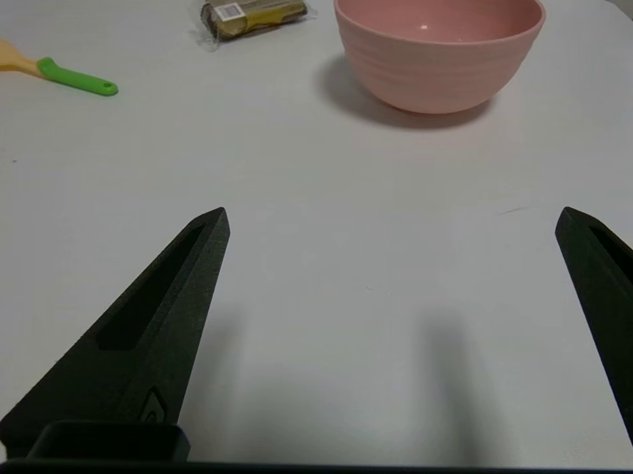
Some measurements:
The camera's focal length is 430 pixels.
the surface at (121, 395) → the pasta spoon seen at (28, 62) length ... 45.8 cm
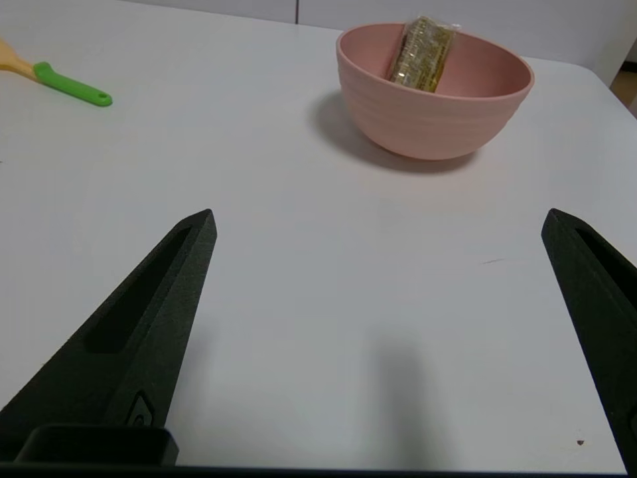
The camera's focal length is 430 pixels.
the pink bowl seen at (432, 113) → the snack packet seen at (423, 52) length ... 8.5 cm
